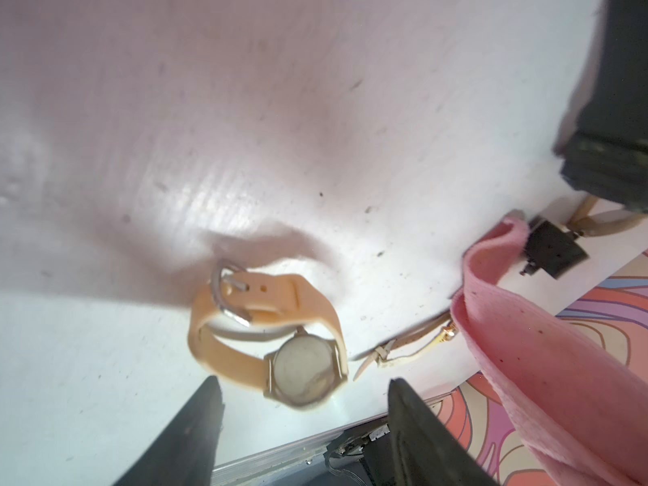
What depth does the camera see the spot at <166, 135> at? Tell me briefly.
=> About 2.3 inches.
Distance of the spot at <166, 135> relative to the spot at <541, 439>? Tell me briefly.
=> Around 9.3 inches.
Identify the one closer to the camera: the spot at <168, 98> or the spot at <201, 288>. Answer in a sentence.
=> Pretty sure it's the spot at <168, 98>.
Say the depth of the spot at <13, 227>. Tell me briefly.
=> Roughly 2.2 inches from the viewpoint.
What's the z-distance of the spot at <373, 98> from the camera? Tell me briefly.
=> Somewhere near 3.0 inches.
